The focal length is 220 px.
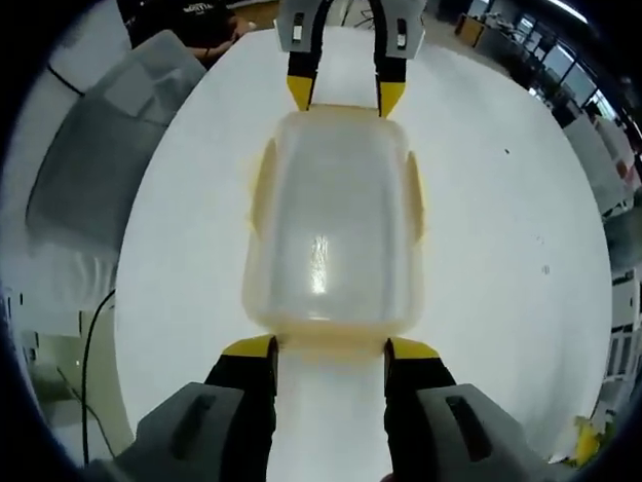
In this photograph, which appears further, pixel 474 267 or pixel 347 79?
pixel 347 79

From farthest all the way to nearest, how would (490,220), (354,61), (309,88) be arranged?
(354,61), (490,220), (309,88)

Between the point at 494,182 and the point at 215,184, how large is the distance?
1.207 ft

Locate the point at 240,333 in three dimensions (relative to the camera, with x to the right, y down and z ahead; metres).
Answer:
(-0.073, 0.084, 0.176)

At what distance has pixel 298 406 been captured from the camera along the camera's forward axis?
0.155 m

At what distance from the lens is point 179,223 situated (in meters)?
0.209

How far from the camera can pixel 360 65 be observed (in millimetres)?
308

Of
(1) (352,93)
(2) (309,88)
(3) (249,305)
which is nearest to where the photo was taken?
(2) (309,88)

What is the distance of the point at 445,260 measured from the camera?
196 millimetres

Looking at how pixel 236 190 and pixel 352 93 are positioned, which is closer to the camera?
pixel 236 190

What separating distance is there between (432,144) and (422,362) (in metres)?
0.270

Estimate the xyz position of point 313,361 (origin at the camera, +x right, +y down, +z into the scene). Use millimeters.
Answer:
(-7, 105, 170)

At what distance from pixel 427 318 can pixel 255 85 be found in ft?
1.346

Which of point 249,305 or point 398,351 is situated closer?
point 398,351

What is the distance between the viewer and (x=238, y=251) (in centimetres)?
20.0

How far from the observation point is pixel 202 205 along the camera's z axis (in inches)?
8.50

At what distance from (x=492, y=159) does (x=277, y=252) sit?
1.102 ft

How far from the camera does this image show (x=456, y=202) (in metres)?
0.216

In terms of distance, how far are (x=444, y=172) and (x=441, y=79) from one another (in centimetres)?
28.5

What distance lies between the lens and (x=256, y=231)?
203mm

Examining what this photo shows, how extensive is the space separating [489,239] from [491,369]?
6.10 inches

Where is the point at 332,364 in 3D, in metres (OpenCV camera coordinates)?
(0.009, 0.108, 0.169)

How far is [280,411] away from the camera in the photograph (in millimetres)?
153
